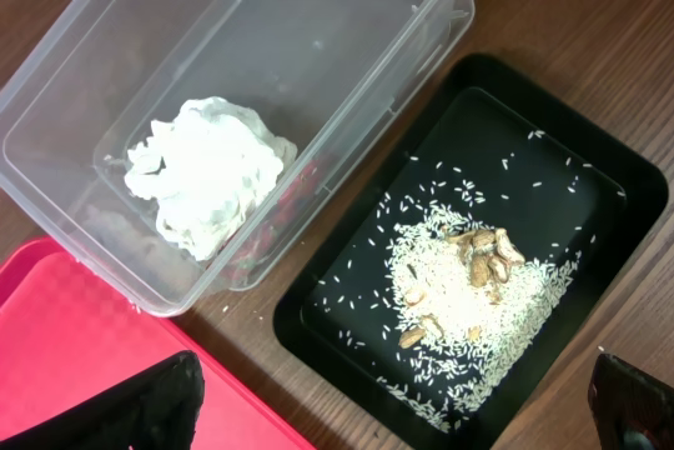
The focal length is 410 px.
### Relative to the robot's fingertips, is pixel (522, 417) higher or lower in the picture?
lower

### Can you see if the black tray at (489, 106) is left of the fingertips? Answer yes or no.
no

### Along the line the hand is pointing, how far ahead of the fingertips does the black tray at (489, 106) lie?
0.276 m

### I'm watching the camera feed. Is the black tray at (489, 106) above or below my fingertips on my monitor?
above

